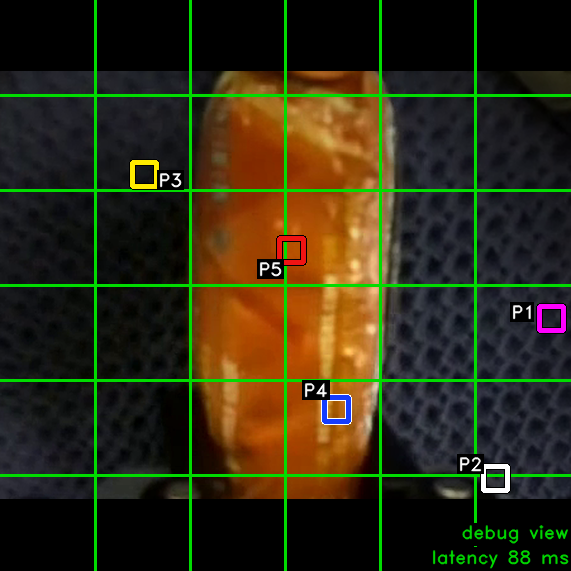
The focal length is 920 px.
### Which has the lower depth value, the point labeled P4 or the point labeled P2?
The point labeled P4.

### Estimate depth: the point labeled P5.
5.2 inches.

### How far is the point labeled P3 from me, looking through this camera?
6.6 inches.

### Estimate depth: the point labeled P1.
7.3 inches.

